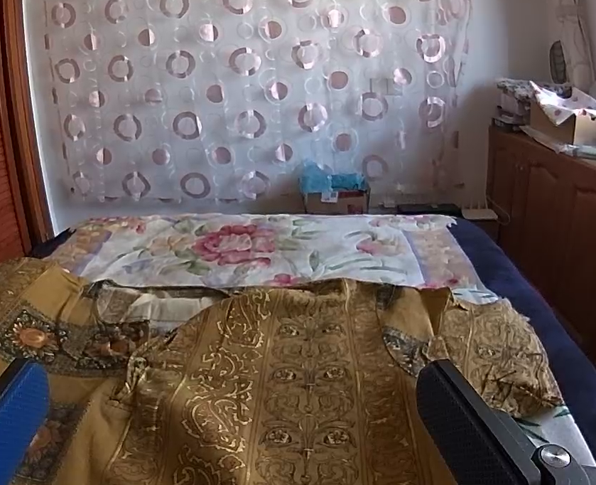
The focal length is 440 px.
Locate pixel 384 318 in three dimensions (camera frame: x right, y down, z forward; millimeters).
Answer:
(89, 77, 435)

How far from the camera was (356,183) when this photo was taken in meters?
2.09

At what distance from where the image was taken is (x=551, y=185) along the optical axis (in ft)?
5.18

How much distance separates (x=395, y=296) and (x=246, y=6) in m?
1.89

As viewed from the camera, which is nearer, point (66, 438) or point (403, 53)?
point (66, 438)

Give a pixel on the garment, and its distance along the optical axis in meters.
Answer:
(306, 450), 0.288 meters

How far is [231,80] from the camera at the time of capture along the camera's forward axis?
6.627ft

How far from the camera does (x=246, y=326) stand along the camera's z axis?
0.43 metres

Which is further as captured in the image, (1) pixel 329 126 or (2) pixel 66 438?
(1) pixel 329 126

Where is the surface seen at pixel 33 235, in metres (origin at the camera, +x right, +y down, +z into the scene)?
(-0.923, -0.024, 1.344)

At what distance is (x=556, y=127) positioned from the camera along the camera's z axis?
1515mm

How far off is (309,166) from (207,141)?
1.725 feet

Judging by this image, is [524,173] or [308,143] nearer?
[524,173]

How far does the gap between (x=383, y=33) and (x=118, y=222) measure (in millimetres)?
1493

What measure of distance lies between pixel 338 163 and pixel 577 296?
1294 millimetres

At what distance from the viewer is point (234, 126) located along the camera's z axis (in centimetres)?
210.3

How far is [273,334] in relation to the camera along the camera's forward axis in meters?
0.42

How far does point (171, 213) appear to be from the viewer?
2244 millimetres
